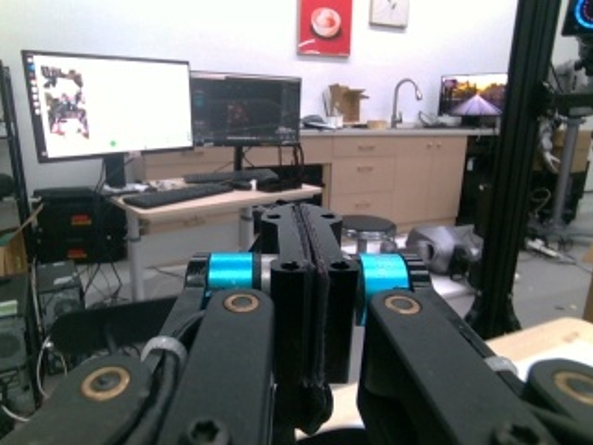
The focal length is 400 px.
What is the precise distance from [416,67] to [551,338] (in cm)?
357.8

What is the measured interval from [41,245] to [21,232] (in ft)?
0.476

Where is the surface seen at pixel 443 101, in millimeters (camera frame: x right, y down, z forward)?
(1377, -1144, 3921)

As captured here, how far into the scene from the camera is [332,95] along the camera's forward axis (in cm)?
334.6

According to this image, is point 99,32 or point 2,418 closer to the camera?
point 2,418

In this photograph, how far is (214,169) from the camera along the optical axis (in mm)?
2470

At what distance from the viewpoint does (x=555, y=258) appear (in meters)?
3.012

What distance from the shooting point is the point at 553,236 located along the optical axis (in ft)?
10.490

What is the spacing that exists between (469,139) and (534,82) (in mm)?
2527

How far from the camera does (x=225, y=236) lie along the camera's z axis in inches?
73.45

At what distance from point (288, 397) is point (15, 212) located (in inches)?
119.10

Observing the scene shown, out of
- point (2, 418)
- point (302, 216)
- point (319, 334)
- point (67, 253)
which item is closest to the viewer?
point (319, 334)

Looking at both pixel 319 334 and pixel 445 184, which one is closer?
pixel 319 334

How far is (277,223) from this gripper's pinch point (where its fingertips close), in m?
0.009

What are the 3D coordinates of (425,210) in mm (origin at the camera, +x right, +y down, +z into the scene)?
(1071, -101, 3490)

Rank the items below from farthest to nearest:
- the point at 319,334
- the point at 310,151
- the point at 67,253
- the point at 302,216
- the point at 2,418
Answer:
the point at 310,151 → the point at 67,253 → the point at 2,418 → the point at 302,216 → the point at 319,334

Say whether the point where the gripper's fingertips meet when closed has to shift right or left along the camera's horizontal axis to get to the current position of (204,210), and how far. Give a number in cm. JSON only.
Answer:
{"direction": "left", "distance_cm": 31.2}

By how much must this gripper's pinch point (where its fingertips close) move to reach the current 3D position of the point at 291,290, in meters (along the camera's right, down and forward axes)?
(0.000, 0.007, -0.029)

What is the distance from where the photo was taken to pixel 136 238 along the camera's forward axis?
63.23 inches

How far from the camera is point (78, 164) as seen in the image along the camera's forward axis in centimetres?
261.5

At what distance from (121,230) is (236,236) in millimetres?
1059

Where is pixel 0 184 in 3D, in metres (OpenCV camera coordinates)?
(-1.757, -0.227, 2.231)

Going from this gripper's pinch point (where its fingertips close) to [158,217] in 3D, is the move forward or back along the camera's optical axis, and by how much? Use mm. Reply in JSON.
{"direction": "forward", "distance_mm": 1128}

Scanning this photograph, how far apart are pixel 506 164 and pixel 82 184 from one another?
250.6 centimetres

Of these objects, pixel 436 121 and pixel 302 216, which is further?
pixel 436 121

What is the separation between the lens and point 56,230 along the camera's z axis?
235.0 cm

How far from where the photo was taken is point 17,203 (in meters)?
2.290
